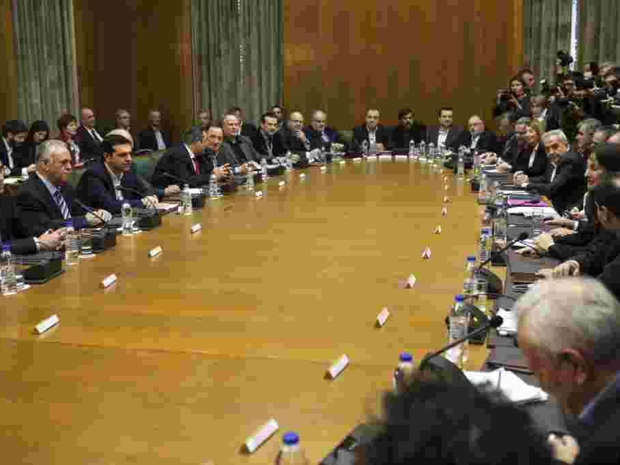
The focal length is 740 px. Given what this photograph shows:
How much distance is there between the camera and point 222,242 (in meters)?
4.00

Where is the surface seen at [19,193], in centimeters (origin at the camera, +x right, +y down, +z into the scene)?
(-175, -24, 442)

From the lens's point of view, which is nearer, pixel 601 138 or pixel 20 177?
pixel 601 138

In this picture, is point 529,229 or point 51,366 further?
point 529,229

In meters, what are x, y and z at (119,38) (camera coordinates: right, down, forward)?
(-2.84, -2.89, 10.99)

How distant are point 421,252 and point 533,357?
7.61 ft

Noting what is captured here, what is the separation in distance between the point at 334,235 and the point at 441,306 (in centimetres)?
147

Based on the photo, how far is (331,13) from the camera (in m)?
10.8

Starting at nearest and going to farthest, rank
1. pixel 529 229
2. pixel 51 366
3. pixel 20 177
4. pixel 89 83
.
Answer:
1. pixel 51 366
2. pixel 529 229
3. pixel 20 177
4. pixel 89 83

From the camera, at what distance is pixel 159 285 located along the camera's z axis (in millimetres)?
3138

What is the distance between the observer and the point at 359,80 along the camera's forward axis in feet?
35.7

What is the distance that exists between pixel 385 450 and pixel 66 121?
8.09 metres

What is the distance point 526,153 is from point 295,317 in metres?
4.94

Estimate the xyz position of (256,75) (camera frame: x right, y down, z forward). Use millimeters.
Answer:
(-800, -2337, 10975)

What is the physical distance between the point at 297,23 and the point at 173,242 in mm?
7580

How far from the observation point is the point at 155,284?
10.4ft

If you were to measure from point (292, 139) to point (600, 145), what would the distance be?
18.2ft

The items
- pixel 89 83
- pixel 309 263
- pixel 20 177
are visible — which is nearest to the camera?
pixel 309 263

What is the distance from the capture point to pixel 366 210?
499cm

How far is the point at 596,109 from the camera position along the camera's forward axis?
16.7ft

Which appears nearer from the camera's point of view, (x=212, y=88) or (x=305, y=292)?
(x=305, y=292)

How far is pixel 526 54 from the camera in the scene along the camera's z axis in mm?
10111

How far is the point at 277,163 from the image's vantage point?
25.9ft
